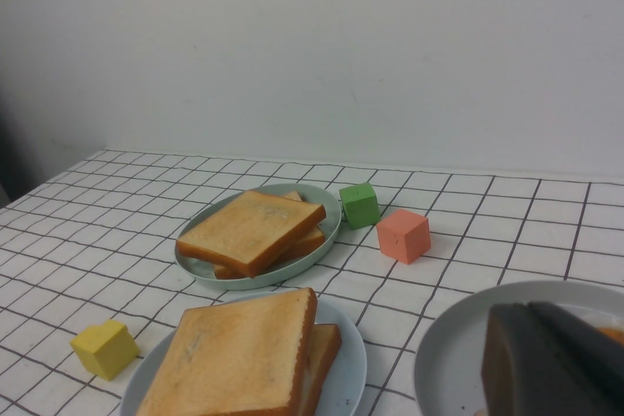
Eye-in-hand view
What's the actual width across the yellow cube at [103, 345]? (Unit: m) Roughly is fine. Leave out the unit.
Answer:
0.05
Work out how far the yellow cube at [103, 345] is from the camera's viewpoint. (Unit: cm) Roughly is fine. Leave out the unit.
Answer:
44
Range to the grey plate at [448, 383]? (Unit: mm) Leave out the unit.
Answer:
374
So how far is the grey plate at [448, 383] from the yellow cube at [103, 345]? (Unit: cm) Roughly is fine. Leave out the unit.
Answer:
28
